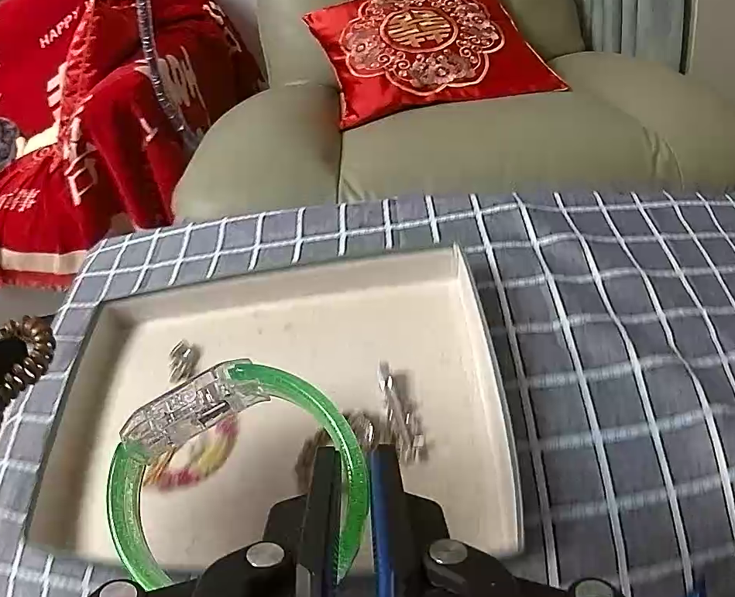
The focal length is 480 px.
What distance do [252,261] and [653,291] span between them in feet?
1.08

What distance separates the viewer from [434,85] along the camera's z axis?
760 millimetres

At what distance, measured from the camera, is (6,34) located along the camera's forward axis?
103.1cm

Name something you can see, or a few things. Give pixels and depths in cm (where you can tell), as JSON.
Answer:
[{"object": "grey checked cloth", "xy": [674, 356], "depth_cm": 27.0}, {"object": "green translucent bangle", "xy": [248, 387]}, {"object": "tray", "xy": [482, 351], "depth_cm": 27.9}]

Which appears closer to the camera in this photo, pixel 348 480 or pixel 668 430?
pixel 348 480

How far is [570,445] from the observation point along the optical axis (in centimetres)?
24.7

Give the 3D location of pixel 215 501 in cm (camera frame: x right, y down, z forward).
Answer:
(-8.9, 11.8, 25.2)

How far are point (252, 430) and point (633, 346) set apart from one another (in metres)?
0.25

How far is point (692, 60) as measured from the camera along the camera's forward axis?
0.84 meters

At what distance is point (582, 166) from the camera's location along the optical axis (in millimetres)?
606

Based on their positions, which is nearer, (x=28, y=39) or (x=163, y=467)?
(x=163, y=467)

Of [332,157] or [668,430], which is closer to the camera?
[668,430]

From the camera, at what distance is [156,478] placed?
265mm

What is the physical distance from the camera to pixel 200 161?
697mm

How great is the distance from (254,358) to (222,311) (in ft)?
0.20

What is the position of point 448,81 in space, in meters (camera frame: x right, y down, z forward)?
(0.142, -0.378, 0.759)

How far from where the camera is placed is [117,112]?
72.4 centimetres

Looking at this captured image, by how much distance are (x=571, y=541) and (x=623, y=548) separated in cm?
3.1
